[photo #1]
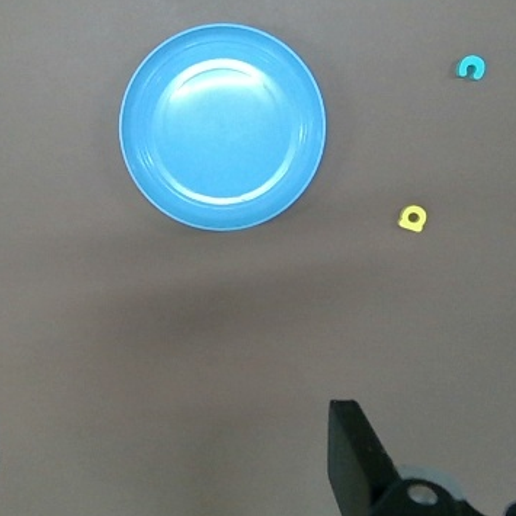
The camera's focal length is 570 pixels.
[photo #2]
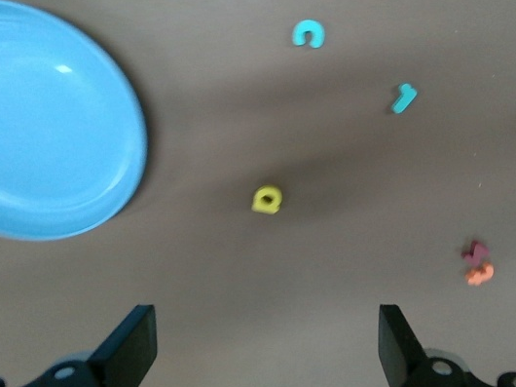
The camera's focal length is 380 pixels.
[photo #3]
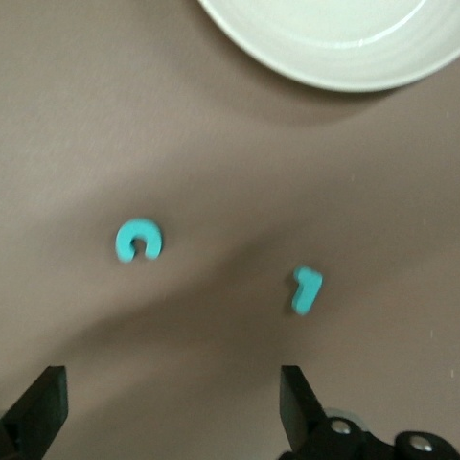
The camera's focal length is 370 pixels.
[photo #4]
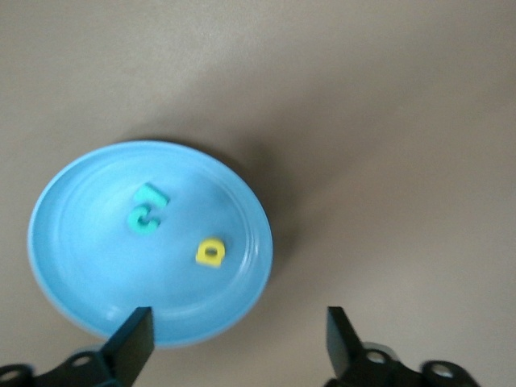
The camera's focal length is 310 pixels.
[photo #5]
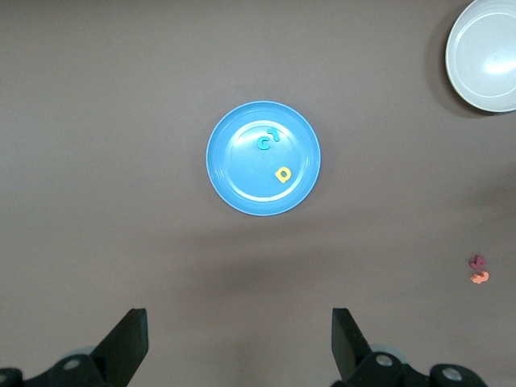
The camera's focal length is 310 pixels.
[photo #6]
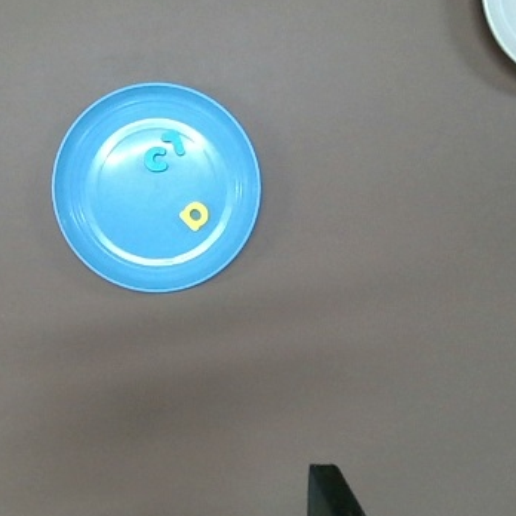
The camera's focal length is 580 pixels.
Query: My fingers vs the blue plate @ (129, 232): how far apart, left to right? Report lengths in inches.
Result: left by 1.4
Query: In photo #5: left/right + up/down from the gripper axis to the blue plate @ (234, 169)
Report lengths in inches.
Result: left by 1.4 and up by 3.0
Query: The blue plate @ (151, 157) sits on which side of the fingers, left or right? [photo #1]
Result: left
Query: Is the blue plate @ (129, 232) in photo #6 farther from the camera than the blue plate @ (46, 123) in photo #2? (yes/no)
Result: yes
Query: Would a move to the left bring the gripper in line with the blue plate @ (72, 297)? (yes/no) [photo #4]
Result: yes
